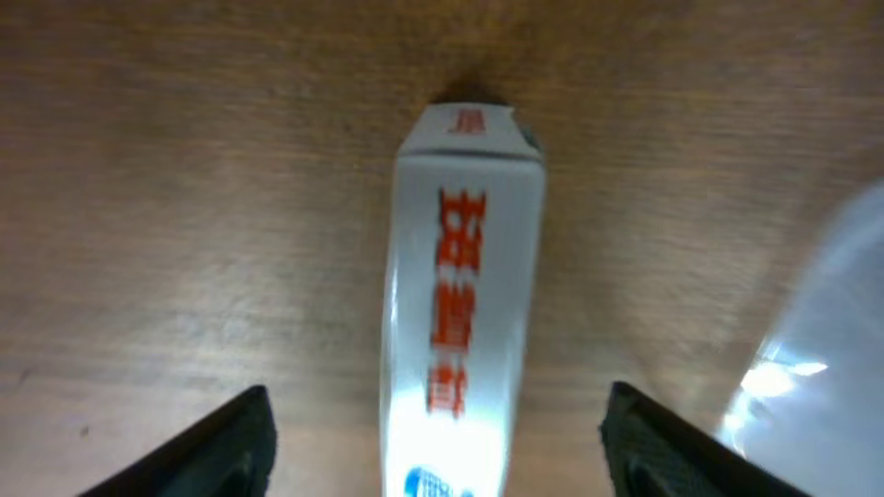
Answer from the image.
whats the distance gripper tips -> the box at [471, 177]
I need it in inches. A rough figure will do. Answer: 2 inches
